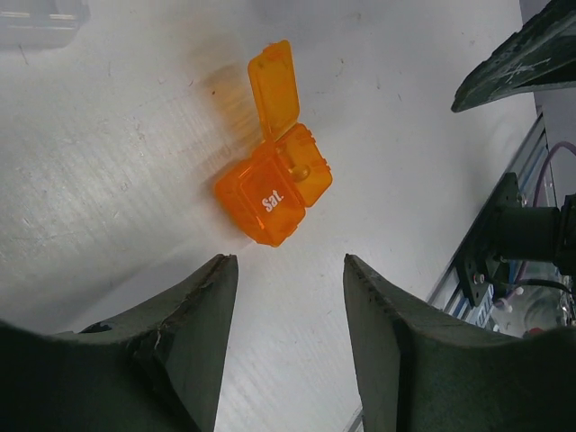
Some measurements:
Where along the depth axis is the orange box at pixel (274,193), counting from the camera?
16.9cm

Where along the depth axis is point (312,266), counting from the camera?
21.9cm

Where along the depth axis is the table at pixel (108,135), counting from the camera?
14.1cm

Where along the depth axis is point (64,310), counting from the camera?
13.1cm

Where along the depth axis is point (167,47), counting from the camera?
15.7cm

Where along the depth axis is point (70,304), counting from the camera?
13.2cm

